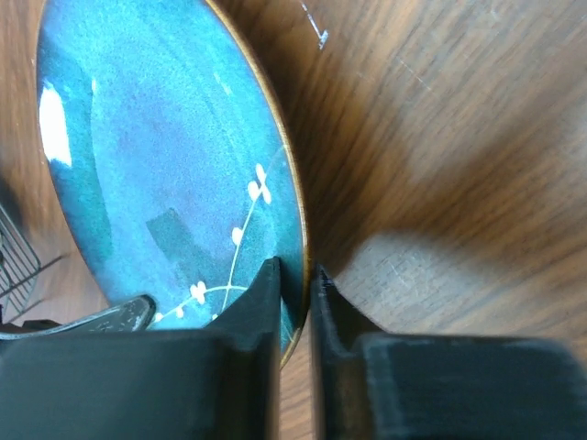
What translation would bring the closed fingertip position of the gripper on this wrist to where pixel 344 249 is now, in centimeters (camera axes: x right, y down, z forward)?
(2.1, -0.7, 1.5)

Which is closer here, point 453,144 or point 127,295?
point 453,144

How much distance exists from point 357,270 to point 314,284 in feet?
0.183

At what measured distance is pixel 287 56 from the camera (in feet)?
0.459

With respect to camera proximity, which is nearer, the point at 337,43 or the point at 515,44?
the point at 515,44

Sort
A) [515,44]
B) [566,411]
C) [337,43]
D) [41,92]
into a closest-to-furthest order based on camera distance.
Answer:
1. [566,411]
2. [515,44]
3. [337,43]
4. [41,92]

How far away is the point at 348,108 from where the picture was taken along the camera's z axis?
5.33 inches

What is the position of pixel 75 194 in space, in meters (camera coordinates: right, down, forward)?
(-0.154, -0.021, 0.244)

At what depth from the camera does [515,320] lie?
13.4cm

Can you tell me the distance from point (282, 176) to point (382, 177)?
40 millimetres

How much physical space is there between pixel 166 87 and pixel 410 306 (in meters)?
0.146

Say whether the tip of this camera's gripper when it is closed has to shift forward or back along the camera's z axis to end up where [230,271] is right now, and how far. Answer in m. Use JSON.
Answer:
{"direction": "forward", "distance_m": 0.030}

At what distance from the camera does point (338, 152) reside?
0.145m

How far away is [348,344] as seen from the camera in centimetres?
6.8

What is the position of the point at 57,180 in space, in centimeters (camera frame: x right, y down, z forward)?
(-16.8, -3.1, 24.6)

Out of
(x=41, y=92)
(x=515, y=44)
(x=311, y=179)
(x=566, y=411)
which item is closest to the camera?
(x=566, y=411)

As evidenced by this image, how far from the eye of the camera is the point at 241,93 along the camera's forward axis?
0.129 metres

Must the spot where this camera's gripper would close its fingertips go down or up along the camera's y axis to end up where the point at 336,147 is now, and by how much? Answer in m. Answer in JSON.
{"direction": "up", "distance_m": 0.049}

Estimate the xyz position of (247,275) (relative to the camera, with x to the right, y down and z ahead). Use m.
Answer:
(-0.025, 0.023, 0.170)

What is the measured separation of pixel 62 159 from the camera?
0.775 ft

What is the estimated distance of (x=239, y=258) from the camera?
171 millimetres

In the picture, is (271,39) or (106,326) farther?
(106,326)

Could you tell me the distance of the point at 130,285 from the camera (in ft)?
0.803

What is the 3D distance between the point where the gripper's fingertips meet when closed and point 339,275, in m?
0.031

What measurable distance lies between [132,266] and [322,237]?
144 millimetres

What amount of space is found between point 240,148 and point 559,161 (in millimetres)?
109

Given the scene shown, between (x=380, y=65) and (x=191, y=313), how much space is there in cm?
17.1
